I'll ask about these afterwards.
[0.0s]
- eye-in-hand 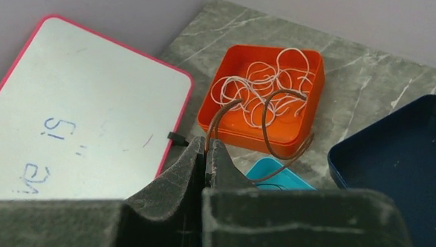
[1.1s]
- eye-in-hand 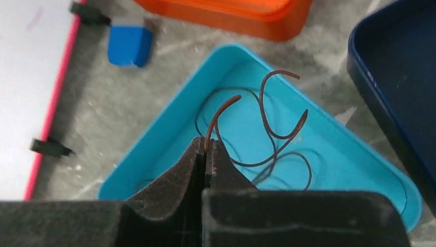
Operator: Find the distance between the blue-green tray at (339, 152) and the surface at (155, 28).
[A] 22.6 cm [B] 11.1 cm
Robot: A
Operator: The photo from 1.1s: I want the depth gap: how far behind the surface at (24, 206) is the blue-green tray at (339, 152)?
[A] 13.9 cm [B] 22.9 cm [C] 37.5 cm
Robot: B
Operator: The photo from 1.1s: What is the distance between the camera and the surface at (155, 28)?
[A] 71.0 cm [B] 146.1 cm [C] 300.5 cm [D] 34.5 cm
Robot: D
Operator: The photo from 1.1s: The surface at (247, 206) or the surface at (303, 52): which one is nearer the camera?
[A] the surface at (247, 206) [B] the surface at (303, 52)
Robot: A
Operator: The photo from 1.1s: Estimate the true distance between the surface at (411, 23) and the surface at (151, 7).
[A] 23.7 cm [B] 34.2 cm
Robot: A
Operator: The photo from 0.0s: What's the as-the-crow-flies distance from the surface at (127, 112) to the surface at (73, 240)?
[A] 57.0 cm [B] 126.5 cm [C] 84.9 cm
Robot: A
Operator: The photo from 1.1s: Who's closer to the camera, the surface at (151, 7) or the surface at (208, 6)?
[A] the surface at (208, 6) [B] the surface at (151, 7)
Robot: A
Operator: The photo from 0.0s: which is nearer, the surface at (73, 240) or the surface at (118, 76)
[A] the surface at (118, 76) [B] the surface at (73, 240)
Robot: B
